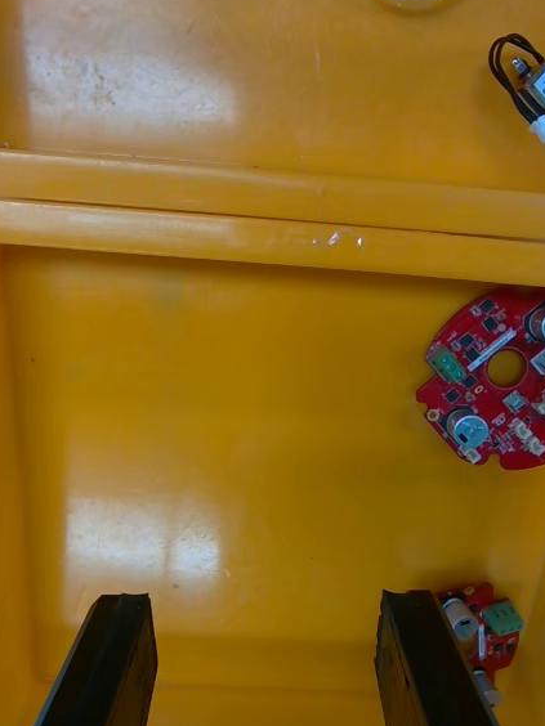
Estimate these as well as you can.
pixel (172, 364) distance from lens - 25.4 cm
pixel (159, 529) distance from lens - 28.1 cm
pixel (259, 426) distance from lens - 26.4 cm
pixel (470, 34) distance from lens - 21.6 cm
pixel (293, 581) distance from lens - 29.3 cm
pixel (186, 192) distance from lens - 17.0 cm
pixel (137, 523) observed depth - 28.0 cm
